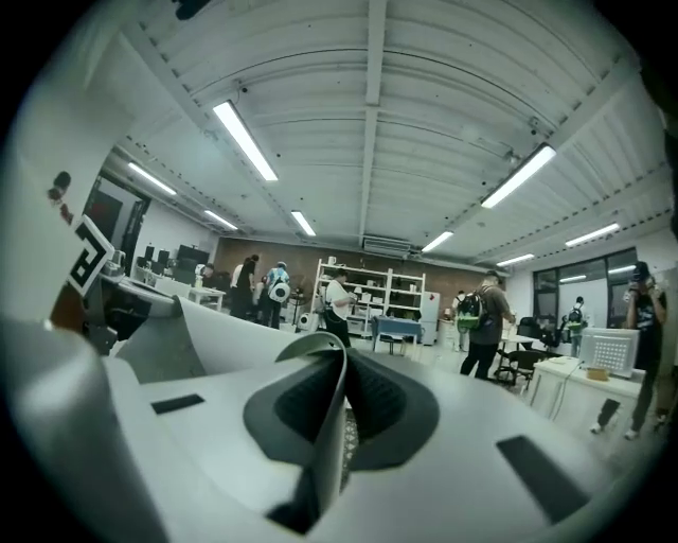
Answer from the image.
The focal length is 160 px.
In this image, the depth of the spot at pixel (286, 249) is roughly 5.00 metres.
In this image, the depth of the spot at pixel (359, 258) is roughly 4.87 metres.
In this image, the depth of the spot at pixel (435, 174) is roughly 1.87 metres.
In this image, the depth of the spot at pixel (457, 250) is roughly 4.34 metres.
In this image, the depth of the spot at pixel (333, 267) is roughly 4.44 metres.
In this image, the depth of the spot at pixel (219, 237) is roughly 5.16 metres.
